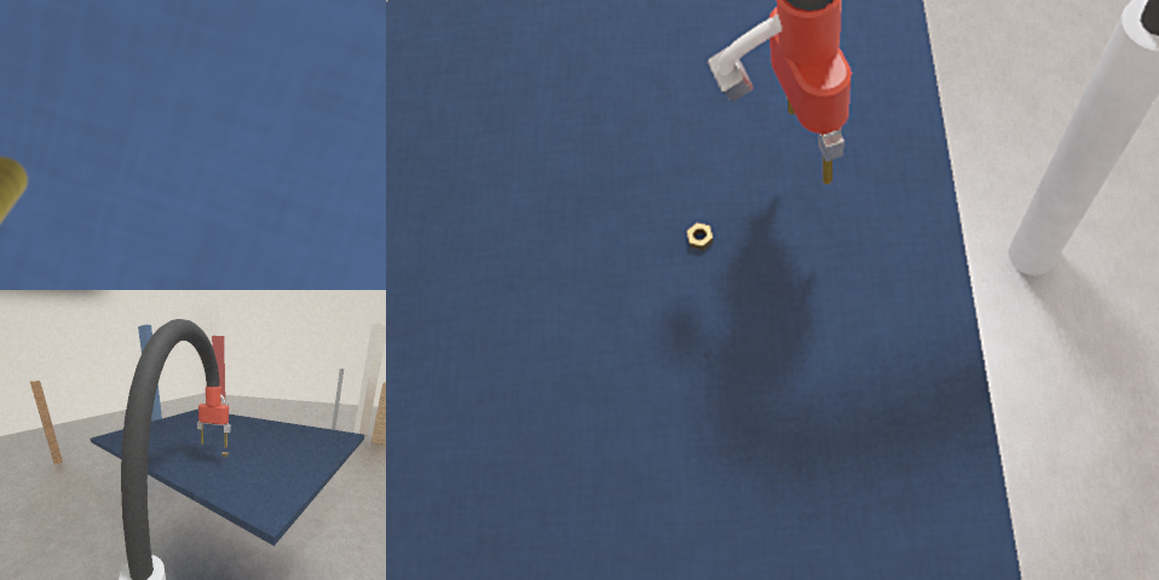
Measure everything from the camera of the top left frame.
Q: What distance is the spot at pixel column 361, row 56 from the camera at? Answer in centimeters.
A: 22.9cm
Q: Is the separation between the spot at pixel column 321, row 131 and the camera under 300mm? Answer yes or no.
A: yes
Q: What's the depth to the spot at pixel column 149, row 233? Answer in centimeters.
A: 27.5cm
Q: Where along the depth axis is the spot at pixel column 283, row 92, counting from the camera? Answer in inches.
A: 9.4in
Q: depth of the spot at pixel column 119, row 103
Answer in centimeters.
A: 25.1cm
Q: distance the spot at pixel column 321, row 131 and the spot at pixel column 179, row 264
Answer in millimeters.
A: 86mm
